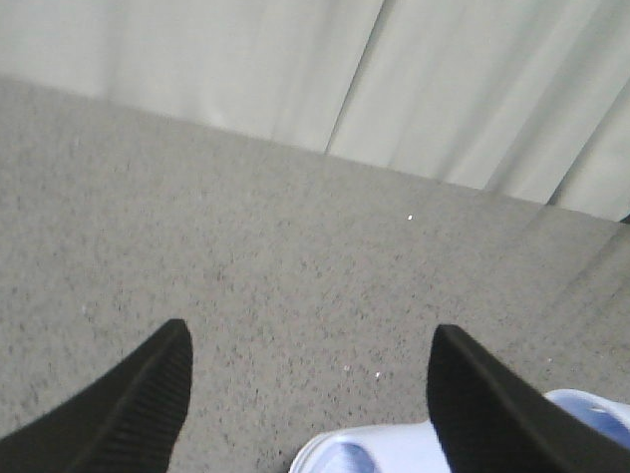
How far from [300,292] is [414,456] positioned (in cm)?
17.0

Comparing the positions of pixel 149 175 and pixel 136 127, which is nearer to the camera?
pixel 149 175

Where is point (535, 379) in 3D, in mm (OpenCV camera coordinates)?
(186, 120, 423)

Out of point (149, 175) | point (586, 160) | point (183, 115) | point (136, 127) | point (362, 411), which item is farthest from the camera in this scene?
point (586, 160)

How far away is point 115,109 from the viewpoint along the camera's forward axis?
0.499m

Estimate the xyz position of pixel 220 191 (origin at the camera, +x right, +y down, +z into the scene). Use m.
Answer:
(-0.089, -0.043, 0.462)

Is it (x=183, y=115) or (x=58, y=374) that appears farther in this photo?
(x=183, y=115)

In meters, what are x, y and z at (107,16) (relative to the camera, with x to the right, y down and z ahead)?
(-0.196, -0.208, 0.461)

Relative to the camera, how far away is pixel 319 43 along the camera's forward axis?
0.531 metres

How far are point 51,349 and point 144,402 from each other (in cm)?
23.4

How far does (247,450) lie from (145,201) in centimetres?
22.3

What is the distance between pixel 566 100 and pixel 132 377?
2.356ft

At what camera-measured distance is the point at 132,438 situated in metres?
0.078

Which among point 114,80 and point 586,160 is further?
point 586,160

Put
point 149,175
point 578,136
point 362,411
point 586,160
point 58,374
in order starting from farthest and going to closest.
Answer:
point 586,160 → point 578,136 → point 149,175 → point 362,411 → point 58,374

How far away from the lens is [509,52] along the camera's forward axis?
0.601 meters

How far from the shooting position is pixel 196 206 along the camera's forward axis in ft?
1.411

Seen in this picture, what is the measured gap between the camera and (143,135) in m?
0.483

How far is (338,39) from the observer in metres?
0.526

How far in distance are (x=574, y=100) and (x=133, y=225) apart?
589 millimetres

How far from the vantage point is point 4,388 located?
25.5cm

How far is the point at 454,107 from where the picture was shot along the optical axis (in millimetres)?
636

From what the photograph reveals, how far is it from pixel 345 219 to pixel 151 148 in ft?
0.670
